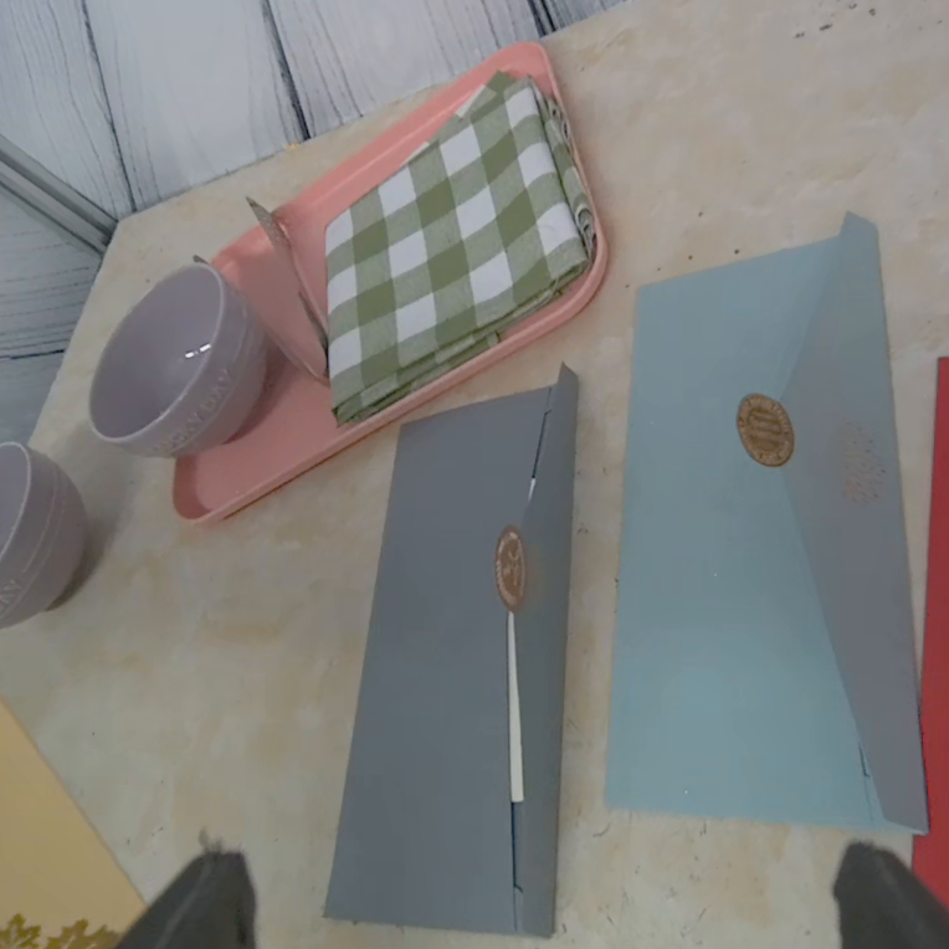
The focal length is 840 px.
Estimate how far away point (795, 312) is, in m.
0.36
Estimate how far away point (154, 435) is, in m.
0.46
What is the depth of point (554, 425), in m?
0.39
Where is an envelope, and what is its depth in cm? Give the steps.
Position in the image: (765, 655)
Edge pixels: (767, 256), (767, 820)
Size in the image = 820 - 256 = 564 px
Actual size ≈ 21.2 cm
Depth = focal length × actual size / size in the image = 840 × 21.2 / 564 = 31.6 cm
